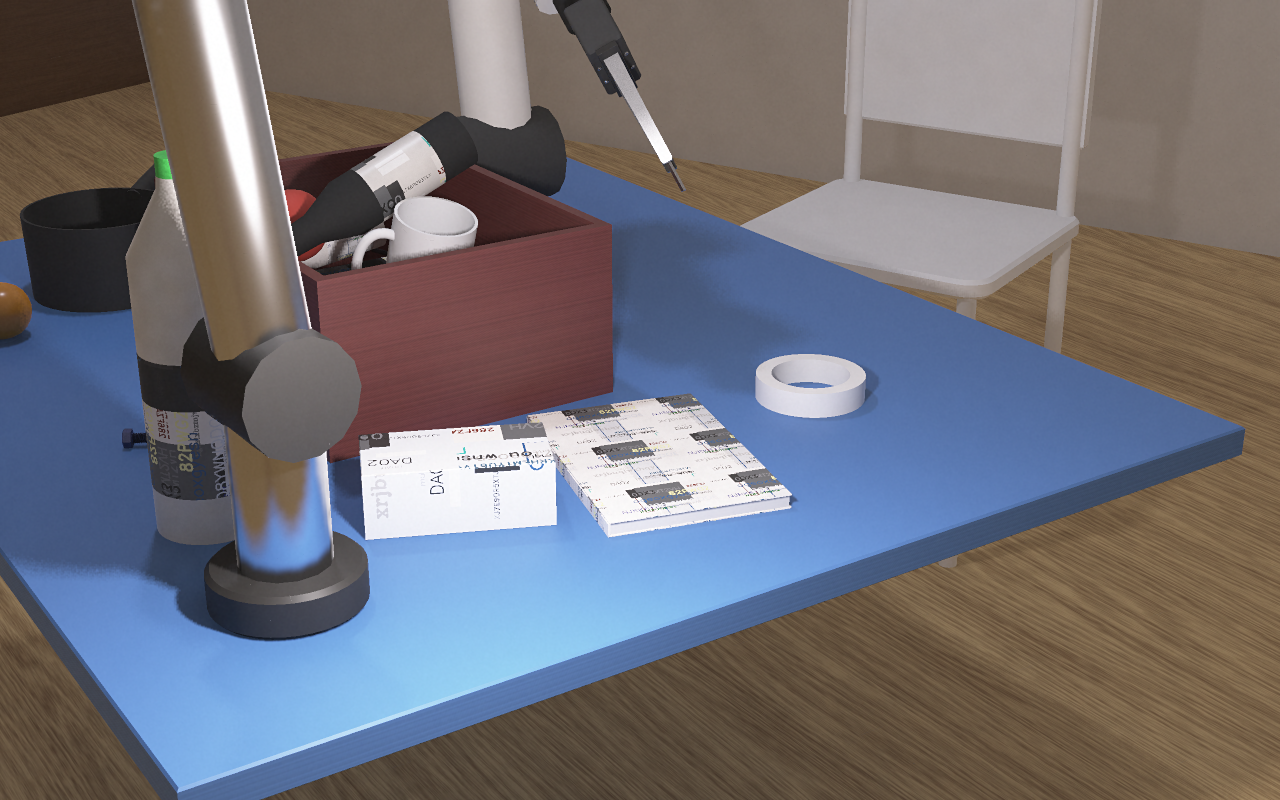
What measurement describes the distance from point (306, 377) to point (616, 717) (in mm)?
1180

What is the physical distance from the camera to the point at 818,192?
294.4 centimetres

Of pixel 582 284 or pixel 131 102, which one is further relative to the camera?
pixel 131 102

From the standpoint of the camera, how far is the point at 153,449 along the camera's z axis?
140.7 cm

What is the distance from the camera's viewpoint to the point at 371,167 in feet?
5.62

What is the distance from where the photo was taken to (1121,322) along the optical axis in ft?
12.15

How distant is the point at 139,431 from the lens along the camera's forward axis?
163.7cm

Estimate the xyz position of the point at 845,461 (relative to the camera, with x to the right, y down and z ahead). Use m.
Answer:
(0.183, 0.055, 1.573)

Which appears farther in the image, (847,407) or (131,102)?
(131,102)

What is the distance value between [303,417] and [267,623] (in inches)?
6.21

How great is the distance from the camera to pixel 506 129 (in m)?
1.96

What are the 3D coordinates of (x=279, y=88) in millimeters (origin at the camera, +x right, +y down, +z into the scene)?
(-1168, -1010, 5727)

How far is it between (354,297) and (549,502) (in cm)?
25.9

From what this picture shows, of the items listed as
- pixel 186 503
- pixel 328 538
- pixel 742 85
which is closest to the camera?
pixel 328 538

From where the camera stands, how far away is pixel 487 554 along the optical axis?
1408 millimetres

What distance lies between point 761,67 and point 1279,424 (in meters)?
1.96

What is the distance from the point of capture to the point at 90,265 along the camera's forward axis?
6.296ft
